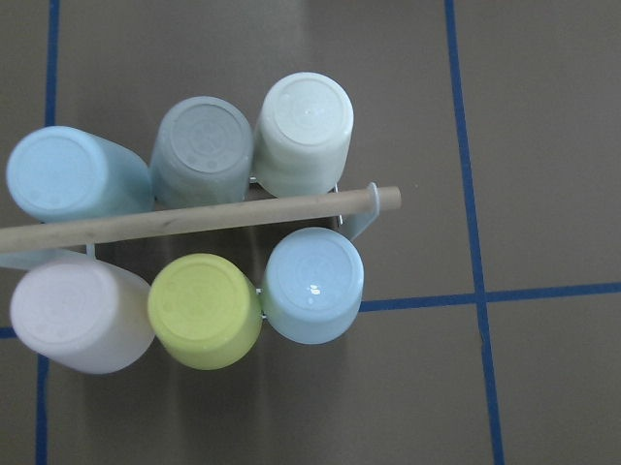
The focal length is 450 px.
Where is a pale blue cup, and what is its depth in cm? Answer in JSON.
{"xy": [311, 294], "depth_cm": 25.6}
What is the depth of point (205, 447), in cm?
39.1
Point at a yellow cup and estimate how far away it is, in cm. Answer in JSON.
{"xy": [206, 320], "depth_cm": 24.9}
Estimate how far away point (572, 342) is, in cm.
42.4
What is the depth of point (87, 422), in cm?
38.8
